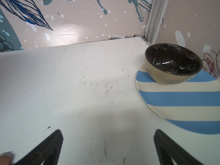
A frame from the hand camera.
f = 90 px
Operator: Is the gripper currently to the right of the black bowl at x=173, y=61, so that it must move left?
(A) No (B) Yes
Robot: A
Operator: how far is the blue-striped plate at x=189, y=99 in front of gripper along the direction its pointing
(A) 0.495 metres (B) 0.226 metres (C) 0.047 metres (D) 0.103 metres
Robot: D
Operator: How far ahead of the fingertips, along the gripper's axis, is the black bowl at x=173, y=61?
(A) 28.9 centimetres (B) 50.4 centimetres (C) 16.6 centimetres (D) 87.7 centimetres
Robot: C
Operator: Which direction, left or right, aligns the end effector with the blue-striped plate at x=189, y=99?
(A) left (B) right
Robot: B
